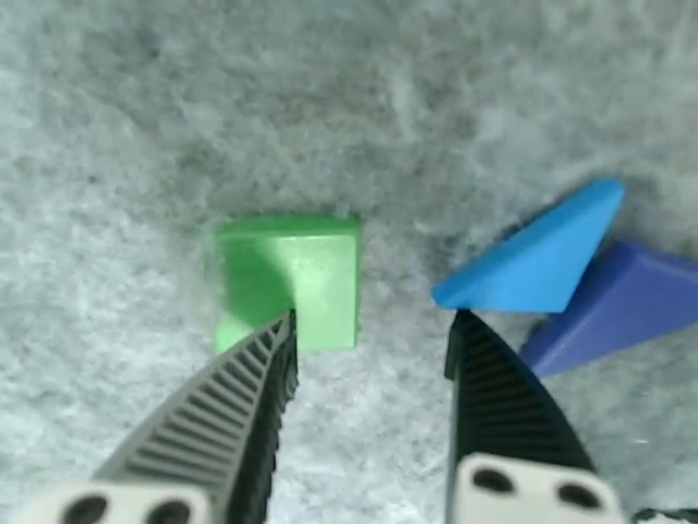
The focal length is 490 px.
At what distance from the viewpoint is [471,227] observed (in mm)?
111

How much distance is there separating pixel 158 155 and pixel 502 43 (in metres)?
0.067

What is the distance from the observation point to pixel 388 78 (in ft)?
0.298

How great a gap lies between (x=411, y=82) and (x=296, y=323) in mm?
57

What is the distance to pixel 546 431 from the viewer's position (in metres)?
0.084

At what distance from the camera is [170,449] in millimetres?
81

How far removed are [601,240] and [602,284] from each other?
1.0cm

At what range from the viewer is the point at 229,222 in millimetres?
104

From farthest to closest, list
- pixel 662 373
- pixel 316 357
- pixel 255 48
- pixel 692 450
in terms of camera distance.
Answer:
1. pixel 692 450
2. pixel 662 373
3. pixel 316 357
4. pixel 255 48

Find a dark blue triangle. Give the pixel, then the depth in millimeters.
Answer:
(616, 308), 118 millimeters

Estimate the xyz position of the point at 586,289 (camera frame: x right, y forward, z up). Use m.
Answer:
(0.059, 0.119, -0.008)

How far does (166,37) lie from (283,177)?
1.24 inches

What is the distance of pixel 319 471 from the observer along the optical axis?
0.155 metres

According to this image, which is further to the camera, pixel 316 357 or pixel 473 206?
pixel 316 357

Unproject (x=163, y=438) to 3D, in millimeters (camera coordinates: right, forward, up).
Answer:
(-29, 83, -30)

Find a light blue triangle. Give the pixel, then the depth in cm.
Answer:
[537,257], 10.8 cm

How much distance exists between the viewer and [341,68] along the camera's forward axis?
0.089m

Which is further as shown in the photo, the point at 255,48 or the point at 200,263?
the point at 200,263

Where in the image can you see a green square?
(288, 277)

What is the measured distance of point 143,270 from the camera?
0.108m
